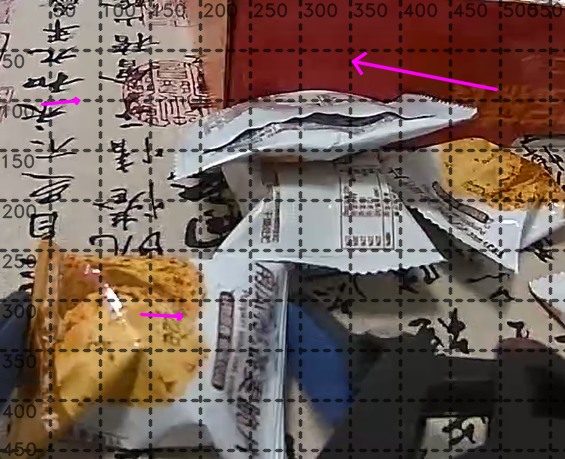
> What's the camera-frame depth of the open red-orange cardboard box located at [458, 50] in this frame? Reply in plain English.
219mm or so.
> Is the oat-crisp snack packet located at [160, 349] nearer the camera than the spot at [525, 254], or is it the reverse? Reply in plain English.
It's the oat-crisp snack packet located at [160, 349].
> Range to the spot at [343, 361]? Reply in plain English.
Maybe 112mm.
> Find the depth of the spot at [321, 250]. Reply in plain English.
Depth: 172mm.
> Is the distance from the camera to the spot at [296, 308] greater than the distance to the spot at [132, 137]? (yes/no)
no
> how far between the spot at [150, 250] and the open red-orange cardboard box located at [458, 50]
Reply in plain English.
Roughly 132mm in a straight line.
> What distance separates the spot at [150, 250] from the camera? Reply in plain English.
It's about 191mm away.
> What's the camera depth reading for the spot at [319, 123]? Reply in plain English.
That's 178mm.
